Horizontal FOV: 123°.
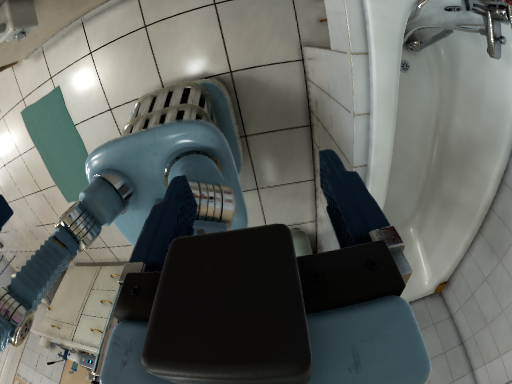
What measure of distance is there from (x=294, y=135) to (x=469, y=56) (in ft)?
2.987

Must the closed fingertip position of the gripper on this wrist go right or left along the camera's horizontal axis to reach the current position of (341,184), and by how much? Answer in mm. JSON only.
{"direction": "right", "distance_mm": 44}

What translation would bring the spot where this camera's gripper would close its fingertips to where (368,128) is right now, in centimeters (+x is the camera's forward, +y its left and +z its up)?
(39.2, -29.0, 15.5)

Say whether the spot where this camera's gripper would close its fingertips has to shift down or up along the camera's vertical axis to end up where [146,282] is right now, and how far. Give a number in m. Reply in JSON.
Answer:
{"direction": "down", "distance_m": 0.040}

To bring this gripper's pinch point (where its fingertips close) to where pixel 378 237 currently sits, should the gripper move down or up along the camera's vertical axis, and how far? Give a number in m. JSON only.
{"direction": "down", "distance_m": 0.025}

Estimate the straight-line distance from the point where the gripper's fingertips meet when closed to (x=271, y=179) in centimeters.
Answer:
114.5

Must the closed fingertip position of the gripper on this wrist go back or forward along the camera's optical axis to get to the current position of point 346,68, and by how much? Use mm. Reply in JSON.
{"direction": "forward", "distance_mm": 333}

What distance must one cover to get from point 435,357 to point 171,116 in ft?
5.731

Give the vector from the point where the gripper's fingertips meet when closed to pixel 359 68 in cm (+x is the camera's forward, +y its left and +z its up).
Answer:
(30.2, -23.8, 27.5)

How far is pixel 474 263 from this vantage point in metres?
0.829

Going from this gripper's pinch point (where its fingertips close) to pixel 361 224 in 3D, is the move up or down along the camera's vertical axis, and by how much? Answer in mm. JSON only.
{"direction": "down", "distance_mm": 21}

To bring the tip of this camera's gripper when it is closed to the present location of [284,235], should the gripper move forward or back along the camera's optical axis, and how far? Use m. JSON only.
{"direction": "back", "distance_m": 0.105}

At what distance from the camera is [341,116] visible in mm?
626

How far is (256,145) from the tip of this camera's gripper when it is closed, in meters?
1.043

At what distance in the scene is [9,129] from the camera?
981 millimetres

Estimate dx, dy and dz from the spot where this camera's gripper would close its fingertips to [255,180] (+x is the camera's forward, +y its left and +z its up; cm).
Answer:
(114.3, 0.2, 5.5)

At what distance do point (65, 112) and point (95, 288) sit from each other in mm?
1308

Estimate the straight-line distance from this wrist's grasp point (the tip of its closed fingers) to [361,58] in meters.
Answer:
0.477

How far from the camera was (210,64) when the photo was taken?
0.931 metres

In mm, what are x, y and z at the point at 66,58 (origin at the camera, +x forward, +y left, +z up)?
(816, 979, 690)
